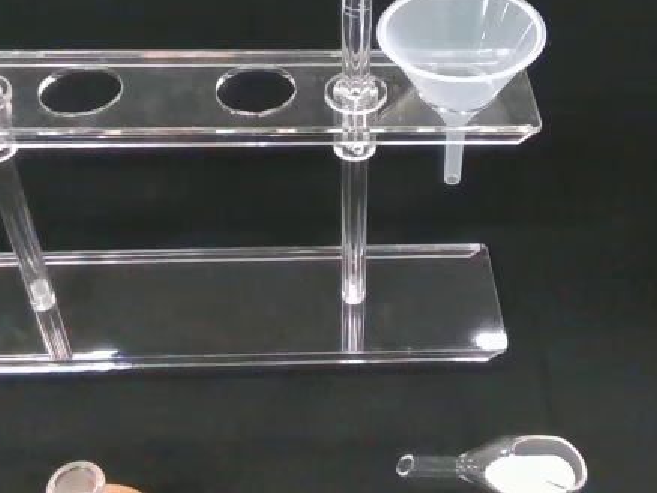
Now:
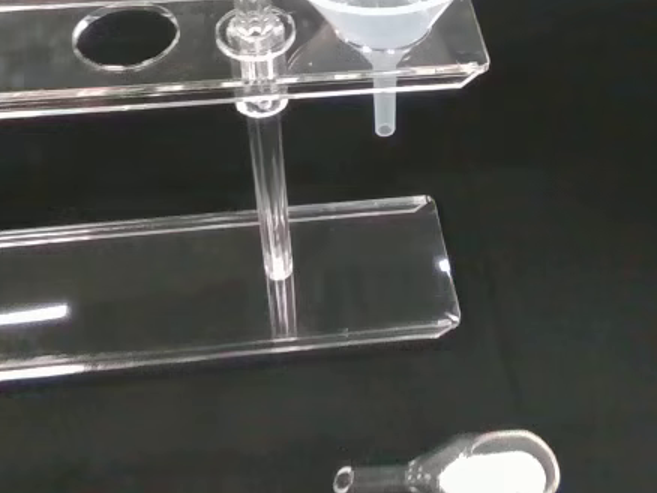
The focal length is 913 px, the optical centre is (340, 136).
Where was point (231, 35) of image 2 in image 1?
[337, 93]
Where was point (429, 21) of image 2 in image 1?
[494, 91]
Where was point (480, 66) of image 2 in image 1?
[534, 128]
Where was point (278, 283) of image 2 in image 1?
[351, 307]
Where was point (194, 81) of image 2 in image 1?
[305, 127]
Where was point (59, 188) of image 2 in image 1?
[170, 218]
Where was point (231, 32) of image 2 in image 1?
[337, 91]
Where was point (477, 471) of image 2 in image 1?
[517, 467]
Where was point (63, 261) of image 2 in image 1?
[173, 277]
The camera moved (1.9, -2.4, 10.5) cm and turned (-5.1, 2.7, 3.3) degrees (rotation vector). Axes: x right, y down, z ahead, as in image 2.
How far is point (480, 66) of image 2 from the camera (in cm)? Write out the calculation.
Same point in image 1: (534, 128)
Lens distortion: small
Without the rotation = (534, 128) rotated by (5.1, -2.7, -3.3) degrees = (487, 37)
Parallax in y = 37 - 66 = -29 px
Pixels from centre = 37 - 136 = -99 px
Depth = (focal length × move down - pixels from centre × move ahead) / parallax = (913 × (-2.4) - (-99) × 10.5) / (-29) = (-2191.2 - (-1039.5)) / (-29) = -1151.7 / (-29) = 39.7 cm
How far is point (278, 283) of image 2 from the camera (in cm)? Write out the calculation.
Same point in image 1: (351, 307)
Lens distortion: small
Without the rotation = (351, 307) rotated by (5.1, -2.7, -3.3) degrees = (315, 224)
Parallax in y = 224 - 283 = -59 px
Pixels from centre = 224 - 136 = 88 px
Depth = (focal length × move down - pixels from centre × move ahead) / parallax = (913 × (-2.4) - 88 × 10.5) / (-59) = (-2191.2 - 924) / (-59) = -3115.2 / (-59) = 52.8 cm
